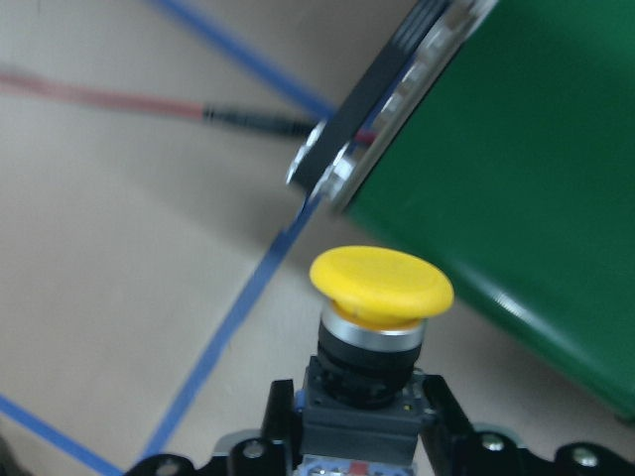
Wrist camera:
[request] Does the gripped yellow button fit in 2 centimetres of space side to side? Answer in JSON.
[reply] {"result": false}
